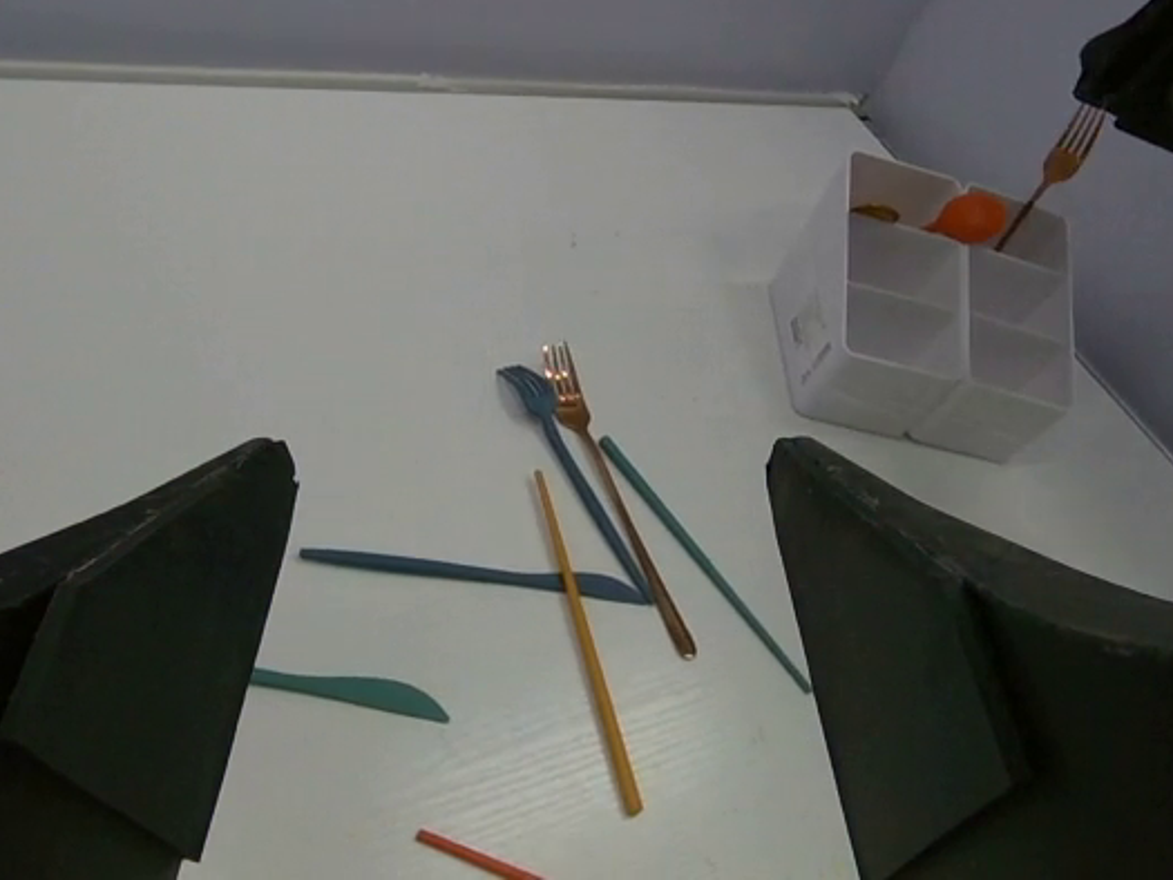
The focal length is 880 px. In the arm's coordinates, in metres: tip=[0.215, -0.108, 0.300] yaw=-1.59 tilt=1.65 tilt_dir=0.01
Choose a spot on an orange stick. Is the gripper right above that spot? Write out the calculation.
Orange stick: pixel (427, 836)
Where the gripper would land: (335, 877)
Gap right in the image ≈ 0.037 m
Gap up in the image ≈ 0.018 m
Image right, in the arm's axes = (cos(yaw), sin(yaw)) = (cos(-1.59), sin(-1.59)) = (-0.019, -1.000)
Image up, in the arm's axes = (-sin(yaw), cos(yaw)) = (1.000, -0.019)
Move = gap right * image right + gap up * image up = 0.037 * (-0.019, -1.000) + 0.018 * (1.000, -0.019) = (0.017, -0.037) m
Goal = tip + move = (0.215, -0.108) + (0.017, -0.037) = (0.232, -0.145) m
Distance to move = sqrt(0.017^2 + (-0.037)^2) = 0.041 m
Lined up (within 0.02 m)? 0.041 >= 0.02, so no
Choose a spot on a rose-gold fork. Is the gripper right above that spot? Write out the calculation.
Rose-gold fork: pixel (561, 371)
Where the gripper would land: (335, 877)
Gap right in the image ≈ 0.094 m
Gap up in the image ≈ 0.299 m
Image right, in the arm's axes = (cos(yaw), sin(yaw)) = (cos(-1.59), sin(-1.59)) = (-0.019, -1.000)
Image up, in the arm's axes = (-sin(yaw), cos(yaw)) = (1.000, -0.019)
Move = gap right * image right + gap up * image up = 0.094 * (-0.019, -1.000) + 0.299 * (1.000, -0.019) = (0.297, -0.100) m
Goal = tip + move = (0.215, -0.108) + (0.297, -0.100) = (0.512, -0.208) m
Distance to move = sqrt(0.297^2 + (-0.100)^2) = 0.313 m
Lined up (within 0.02 m)? 0.313 >= 0.02, so no
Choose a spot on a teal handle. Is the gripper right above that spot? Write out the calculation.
Teal handle: pixel (606, 443)
Where the gripper would land: (335, 877)
Gap right in the image ≈ 0.124 m
Gap up in the image ≈ 0.247 m
Image right, in the arm's axes = (cos(yaw), sin(yaw)) = (cos(-1.59), sin(-1.59)) = (-0.019, -1.000)
Image up, in the arm's axes = (-sin(yaw), cos(yaw)) = (1.000, -0.019)
Move = gap right * image right + gap up * image up = 0.124 * (-0.019, -1.000) + 0.247 * (1.000, -0.019) = (0.245, -0.129) m
Goal = tip + move = (0.215, -0.108) + (0.245, -0.129) = (0.460, -0.237) m
Distance to move = sqrt(0.245^2 + (-0.129)^2) = 0.277 m
Lined up (within 0.02 m)? 0.277 >= 0.02, so no
